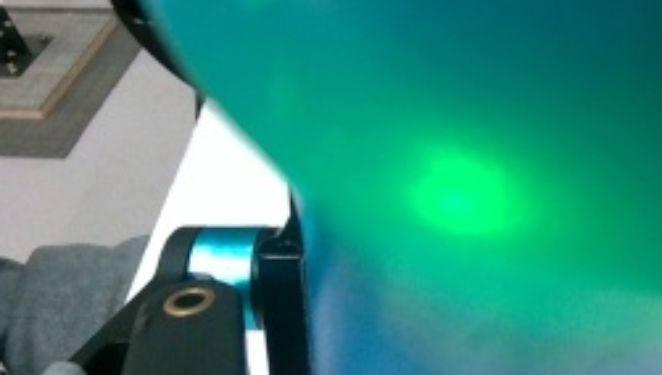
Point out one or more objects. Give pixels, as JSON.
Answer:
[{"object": "bottle", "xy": [544, 109]}]

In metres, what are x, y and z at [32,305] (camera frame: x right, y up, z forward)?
(-0.172, -0.068, 0.367)

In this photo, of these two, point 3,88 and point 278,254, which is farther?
point 3,88

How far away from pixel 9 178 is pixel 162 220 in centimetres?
122.9

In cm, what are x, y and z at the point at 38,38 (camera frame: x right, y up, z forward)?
(-80.5, 41.9, 170.9)

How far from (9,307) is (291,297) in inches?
13.12

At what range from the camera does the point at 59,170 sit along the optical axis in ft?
4.394

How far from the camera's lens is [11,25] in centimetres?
163.3

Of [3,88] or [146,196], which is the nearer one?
[146,196]

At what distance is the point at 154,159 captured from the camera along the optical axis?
132.9cm

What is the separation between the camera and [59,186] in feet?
4.280

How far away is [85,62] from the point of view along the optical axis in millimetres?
1613

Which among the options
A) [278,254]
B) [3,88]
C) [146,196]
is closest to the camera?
[278,254]

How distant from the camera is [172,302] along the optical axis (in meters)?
0.074

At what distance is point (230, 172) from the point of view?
11.40 inches

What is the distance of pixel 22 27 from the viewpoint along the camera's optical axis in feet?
5.764

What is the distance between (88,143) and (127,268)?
1094 millimetres

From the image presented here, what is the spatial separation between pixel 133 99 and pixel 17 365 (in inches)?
48.74
